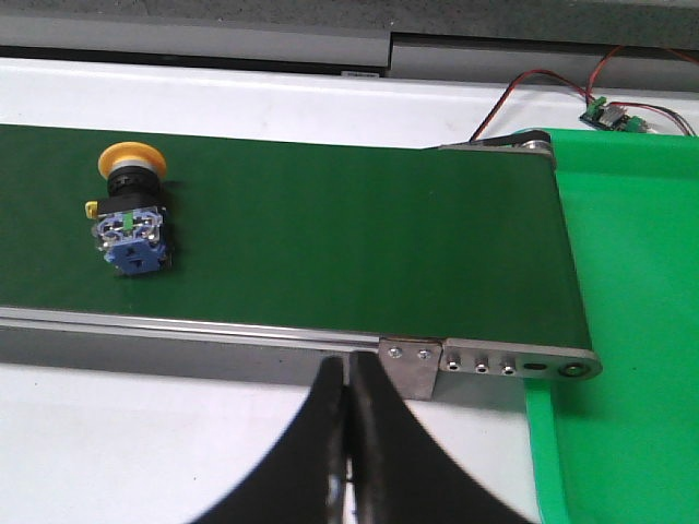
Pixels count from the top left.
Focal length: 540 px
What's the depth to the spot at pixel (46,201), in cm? 34.0
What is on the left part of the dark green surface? It is a push-button switch with a round orange-yellow cap.
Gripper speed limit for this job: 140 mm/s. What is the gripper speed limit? The gripper speed limit is 140 mm/s.
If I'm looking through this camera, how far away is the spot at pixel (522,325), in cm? 28.5
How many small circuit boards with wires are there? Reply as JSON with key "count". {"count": 1}
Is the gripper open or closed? Closed
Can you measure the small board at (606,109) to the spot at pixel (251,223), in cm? 35.5
